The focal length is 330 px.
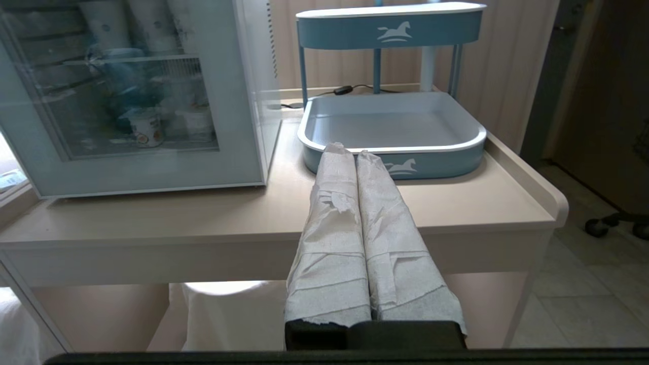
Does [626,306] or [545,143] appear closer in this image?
[626,306]

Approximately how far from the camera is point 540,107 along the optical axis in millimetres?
2103

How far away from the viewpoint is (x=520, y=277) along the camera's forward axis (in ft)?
1.799

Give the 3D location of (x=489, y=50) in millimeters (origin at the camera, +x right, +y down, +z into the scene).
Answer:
(486, -402, 985)

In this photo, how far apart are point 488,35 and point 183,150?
0.918 m

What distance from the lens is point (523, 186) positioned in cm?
52.1

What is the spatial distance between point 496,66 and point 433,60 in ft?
1.112

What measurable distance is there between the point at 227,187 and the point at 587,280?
167.9 cm

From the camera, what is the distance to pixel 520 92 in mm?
1044

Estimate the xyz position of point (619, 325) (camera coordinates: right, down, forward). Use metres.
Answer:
(1.167, 0.563, 1.316)

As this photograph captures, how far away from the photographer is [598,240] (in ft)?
5.437

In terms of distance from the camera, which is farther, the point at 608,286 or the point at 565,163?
the point at 565,163

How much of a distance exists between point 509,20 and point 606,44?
1507mm

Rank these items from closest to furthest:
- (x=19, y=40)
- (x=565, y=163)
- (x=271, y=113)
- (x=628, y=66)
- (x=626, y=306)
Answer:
(x=19, y=40), (x=271, y=113), (x=626, y=306), (x=628, y=66), (x=565, y=163)

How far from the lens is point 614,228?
172.1cm

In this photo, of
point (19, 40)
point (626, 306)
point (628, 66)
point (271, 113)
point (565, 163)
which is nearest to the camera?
point (19, 40)

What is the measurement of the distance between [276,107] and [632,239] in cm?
194.3

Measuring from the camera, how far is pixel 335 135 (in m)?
0.739

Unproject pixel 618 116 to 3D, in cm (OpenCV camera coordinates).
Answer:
(165.7, -38.8, 186.9)

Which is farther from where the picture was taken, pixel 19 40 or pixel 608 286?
pixel 608 286

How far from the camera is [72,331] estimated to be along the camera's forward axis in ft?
2.049

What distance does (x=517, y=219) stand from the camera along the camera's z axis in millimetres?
463

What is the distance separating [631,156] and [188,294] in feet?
7.503
